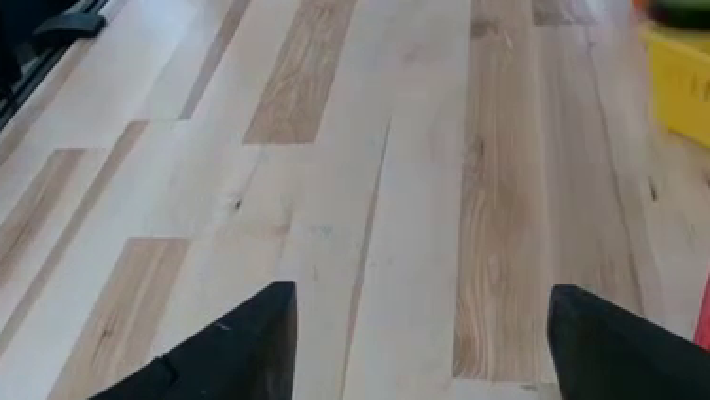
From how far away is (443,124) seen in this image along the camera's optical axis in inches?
14.17

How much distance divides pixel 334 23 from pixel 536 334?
29.2 cm

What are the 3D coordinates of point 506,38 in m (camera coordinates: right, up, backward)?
(0.101, 0.107, -0.410)

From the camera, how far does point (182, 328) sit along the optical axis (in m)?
0.288

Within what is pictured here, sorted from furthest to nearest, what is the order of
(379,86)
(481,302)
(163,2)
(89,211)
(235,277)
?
(163,2)
(379,86)
(89,211)
(235,277)
(481,302)

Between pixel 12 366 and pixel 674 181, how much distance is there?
0.331 meters

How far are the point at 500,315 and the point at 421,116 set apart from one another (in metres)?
0.144

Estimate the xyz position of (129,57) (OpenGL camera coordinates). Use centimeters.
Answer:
(-17.1, 10.8, -47.1)

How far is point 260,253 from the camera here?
31.3 cm

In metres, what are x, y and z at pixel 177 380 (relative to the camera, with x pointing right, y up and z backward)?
(-0.020, -0.020, -0.069)

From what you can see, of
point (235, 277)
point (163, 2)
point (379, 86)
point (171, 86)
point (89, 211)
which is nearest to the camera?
point (235, 277)

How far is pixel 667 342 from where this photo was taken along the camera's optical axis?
0.261ft

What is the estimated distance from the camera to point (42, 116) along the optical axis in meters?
0.435

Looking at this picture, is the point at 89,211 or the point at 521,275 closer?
the point at 521,275

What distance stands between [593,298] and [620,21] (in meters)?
0.362

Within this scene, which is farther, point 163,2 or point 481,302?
point 163,2

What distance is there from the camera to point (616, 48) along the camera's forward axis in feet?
1.261

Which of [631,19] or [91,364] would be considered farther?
[631,19]

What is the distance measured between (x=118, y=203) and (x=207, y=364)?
309 millimetres

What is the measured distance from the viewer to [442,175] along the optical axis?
13.03 inches

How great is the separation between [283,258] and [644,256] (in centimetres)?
17.0

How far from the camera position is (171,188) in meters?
0.359

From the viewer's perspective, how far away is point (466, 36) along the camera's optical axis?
16.53 inches
